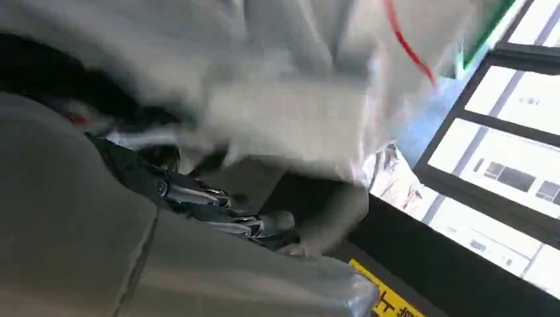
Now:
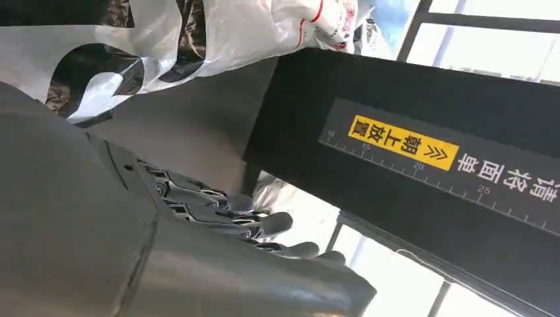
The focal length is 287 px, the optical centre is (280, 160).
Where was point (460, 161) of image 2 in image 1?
out of view
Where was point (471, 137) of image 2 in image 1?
out of view
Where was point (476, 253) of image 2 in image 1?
out of view
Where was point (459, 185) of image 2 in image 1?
out of view
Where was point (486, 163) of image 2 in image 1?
out of view
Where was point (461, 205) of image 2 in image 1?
out of view
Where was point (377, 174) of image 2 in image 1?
out of view
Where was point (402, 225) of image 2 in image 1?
out of view
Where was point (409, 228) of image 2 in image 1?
out of view
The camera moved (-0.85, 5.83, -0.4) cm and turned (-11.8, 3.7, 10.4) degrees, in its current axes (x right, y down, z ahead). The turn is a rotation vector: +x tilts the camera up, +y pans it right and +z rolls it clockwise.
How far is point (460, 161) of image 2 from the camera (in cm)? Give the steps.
Same point in image 1: out of view, so can't triangulate
Depth: about 21.7 cm
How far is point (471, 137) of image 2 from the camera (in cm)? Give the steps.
Same point in image 1: out of view, so can't triangulate
Depth: about 21.5 cm
